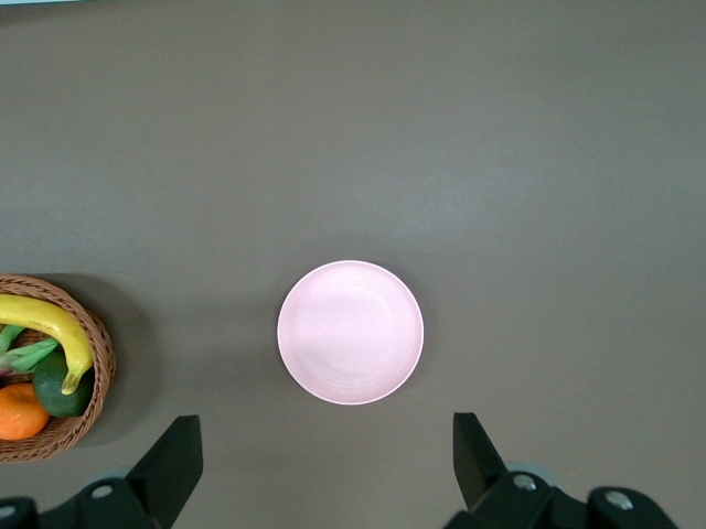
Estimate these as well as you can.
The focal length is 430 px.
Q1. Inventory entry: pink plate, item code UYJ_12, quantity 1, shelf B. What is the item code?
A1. UYJ_12

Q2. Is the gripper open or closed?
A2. The gripper is open, with its two dark fingers set wide apart.

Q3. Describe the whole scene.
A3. A round pale pink plate sits empty on a plain grey surface near the middle of the view. At the left edge, a brown wicker basket holds a banana, an orange fruit, a dark green fruit and something with green stalks. Two black gripper fingers reach in from the bottom.

Q4. Are the camera and the pink plate at (350, 330) less than 38 centimeters apart?
A4. Nope

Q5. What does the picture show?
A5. It shows an empty pink plate and a wicker basket of produce on a grey surface, seen from above a black gripper.

